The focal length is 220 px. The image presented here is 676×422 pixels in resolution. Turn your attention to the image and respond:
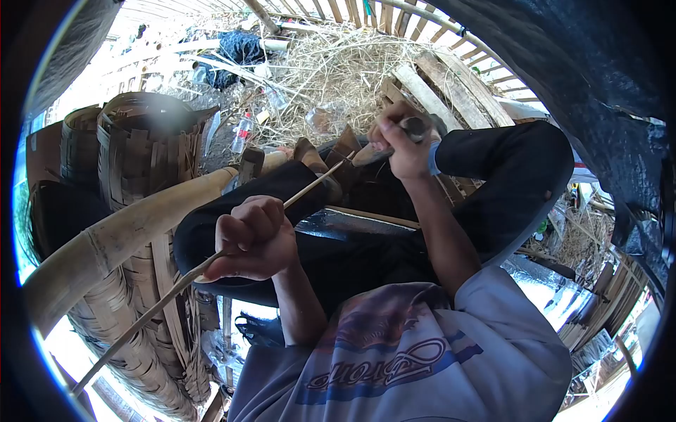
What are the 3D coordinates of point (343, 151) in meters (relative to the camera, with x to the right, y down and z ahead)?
(-0.009, -0.166, 0.636)

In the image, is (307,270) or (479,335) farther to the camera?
(307,270)

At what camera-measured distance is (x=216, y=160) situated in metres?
1.08

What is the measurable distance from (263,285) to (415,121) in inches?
10.99

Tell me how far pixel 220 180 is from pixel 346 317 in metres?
0.44

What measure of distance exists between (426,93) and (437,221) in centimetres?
58.1

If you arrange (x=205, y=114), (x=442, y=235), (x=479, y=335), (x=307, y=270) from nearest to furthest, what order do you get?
(x=479, y=335) → (x=442, y=235) → (x=307, y=270) → (x=205, y=114)

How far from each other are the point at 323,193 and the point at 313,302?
0.31 metres

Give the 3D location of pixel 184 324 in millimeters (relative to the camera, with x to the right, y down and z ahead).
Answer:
(-595, 432, 537)

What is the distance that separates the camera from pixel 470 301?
266 mm

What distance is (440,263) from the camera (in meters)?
0.32

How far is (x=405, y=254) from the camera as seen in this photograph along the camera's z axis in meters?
0.43

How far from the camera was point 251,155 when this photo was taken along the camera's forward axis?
51.0 cm

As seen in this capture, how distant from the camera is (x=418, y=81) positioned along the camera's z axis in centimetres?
64.7

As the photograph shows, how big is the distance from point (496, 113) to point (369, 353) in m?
0.89

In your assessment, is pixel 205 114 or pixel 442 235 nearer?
pixel 442 235

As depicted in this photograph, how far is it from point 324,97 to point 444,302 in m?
0.95

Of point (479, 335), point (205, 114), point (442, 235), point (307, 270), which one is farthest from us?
point (205, 114)

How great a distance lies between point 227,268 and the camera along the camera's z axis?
0.15 meters

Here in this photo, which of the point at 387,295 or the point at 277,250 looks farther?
the point at 387,295

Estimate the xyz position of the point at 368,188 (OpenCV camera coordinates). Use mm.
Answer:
(81, -68, 787)

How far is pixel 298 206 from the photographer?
0.48m

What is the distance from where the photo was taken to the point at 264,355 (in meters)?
0.26
